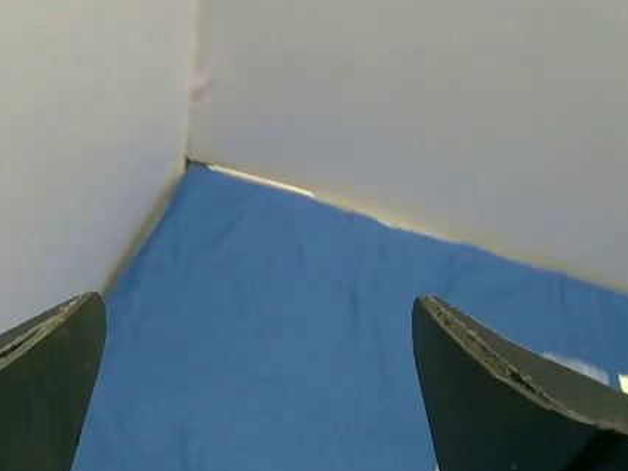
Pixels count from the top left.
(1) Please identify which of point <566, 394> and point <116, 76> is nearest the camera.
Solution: Point <566, 394>
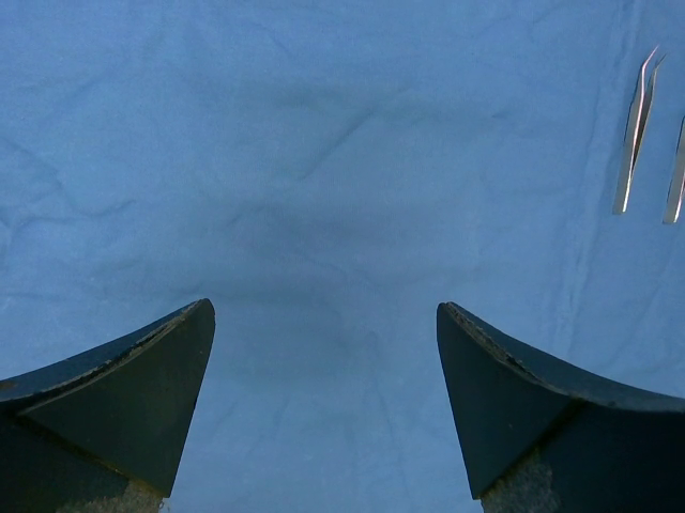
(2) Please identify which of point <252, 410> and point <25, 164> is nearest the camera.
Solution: Point <25, 164>
